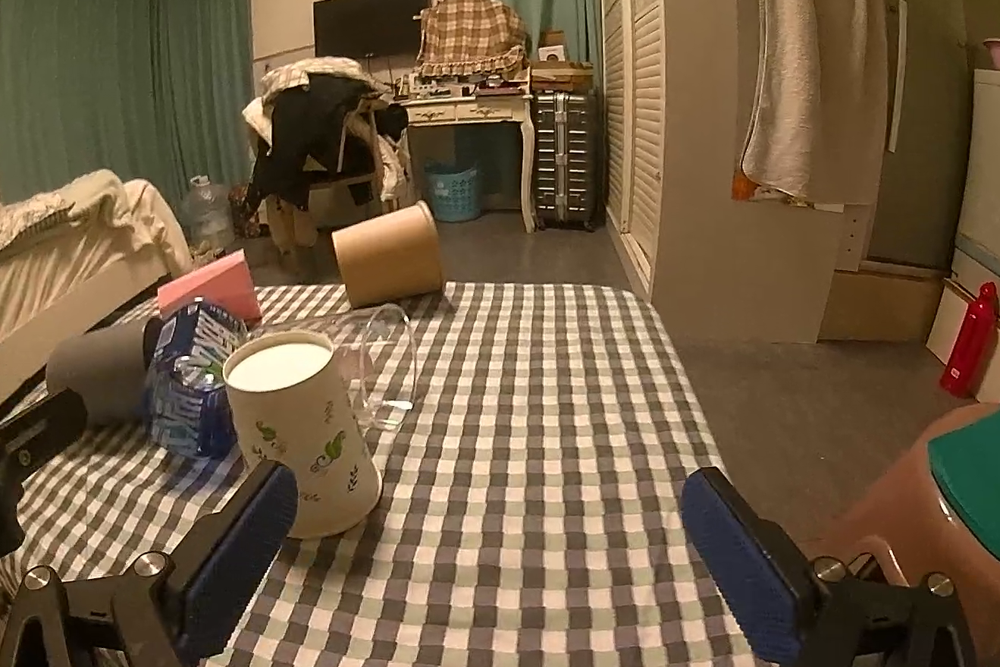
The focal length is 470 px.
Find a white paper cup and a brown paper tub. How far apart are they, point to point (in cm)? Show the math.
White paper cup: at (291, 410), depth ≈ 17.6 cm
Brown paper tub: at (387, 256), depth ≈ 38.7 cm
Offset in the image plane ≈ 9.6 cm
Depth offset = 38.7 - 17.6 = 21.1 cm
Distance = sqrt(offset in the image plane^2 + depth offset^2) = sqrt(9.6^2 + 21.1^2) = 23.2 cm
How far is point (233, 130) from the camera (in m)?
2.704
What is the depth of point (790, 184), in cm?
100.6
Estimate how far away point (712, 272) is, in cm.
121.0
